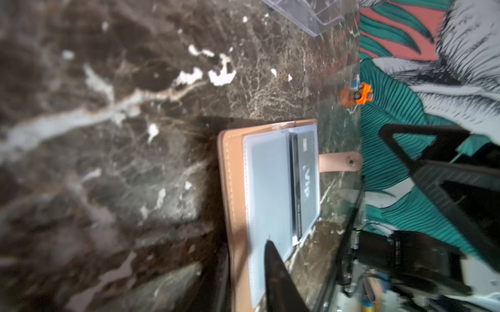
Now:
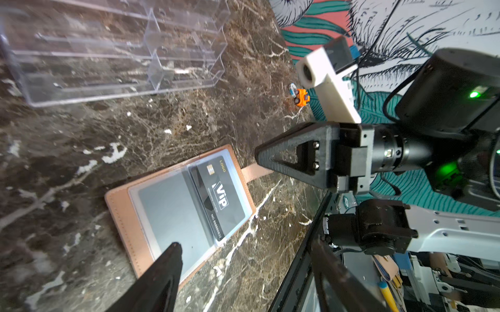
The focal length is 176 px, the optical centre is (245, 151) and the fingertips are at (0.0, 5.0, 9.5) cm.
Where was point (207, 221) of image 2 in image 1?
[293, 212]
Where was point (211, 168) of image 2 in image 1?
[305, 143]
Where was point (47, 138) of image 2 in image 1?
out of view
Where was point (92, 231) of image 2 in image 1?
[180, 191]
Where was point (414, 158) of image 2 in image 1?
out of view
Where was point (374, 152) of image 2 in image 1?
out of view
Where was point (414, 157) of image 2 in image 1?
out of view
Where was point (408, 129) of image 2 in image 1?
out of view
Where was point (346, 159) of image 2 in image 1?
out of view
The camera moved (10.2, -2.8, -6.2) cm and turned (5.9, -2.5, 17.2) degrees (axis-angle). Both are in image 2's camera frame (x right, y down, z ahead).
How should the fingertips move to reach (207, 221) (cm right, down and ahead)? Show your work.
Same point in image 1: (293, 212)
Lens distortion: small
Without the rotation = (293, 212) rotated by (-5.9, 2.5, -17.2) degrees = (323, 215)
Parallax in x = 323 - 207 = 116 px
Pixels from centre = 323 - 245 = 78 px
Depth = (focal length · move right - pixels from centre · move ahead) / parallax = (176 · 10.2 - 78 · (-6.2)) / 116 = (1795.2 - (-483.6)) / 116 = 2278.8 / 116 = 19.6 cm
Right of the camera ≈ -4.3 cm
Down from the camera ≈ 7.4 cm
From the fingertips = (right, down, depth) - fingertips = (-4.3, 7.4, 19.6) - (0.0, 5.0, 9.5) = (-4.3, 2.4, 10.1) cm
Would the fingertips close on that exact spot? no
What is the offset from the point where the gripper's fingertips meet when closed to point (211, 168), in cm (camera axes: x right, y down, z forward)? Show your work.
Same point in image 1: (305, 143)
Lens distortion: small
Without the rotation = (305, 143) rotated by (-5.9, 2.5, -17.2) degrees = (311, 142)
Parallax in x = 311 - 211 = 100 px
Pixels from centre = 311 - 245 = 66 px
Depth = (focal length · move right - pixels from centre · move ahead) / parallax = (176 · 10.2 - 66 · (-6.2)) / 100 = (1795.2 - (-409.2)) / 100 = 2204.4 / 100 = 22.0 cm
Right of the camera = (x - centre x) · depth / focal length = (211 - 245) · 22.0 / 176 = -4.2 cm
Down from the camera = (y - centre y) · depth / focal length = (168 - 151) · 22.0 / 176 = 2.1 cm
From the fingertips = (right, down, depth) - fingertips = (-4.2, 2.1, 22.0) - (0.0, 5.0, 9.5) = (-4.2, -2.9, 12.5) cm
Would the fingertips close on that exact spot? no
